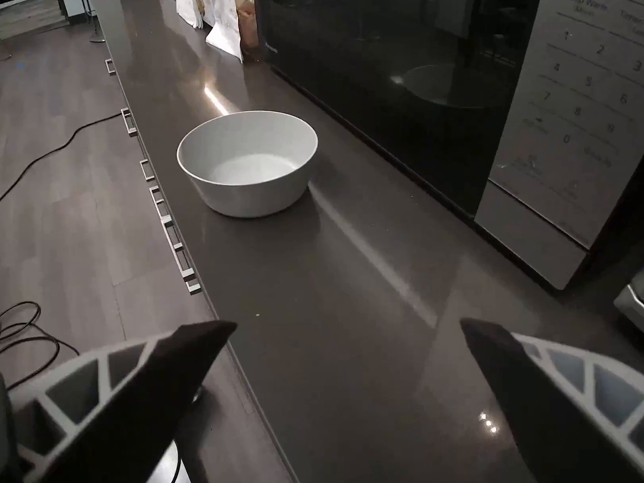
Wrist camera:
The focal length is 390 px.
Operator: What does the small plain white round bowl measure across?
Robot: Best guess: 11.4 cm.
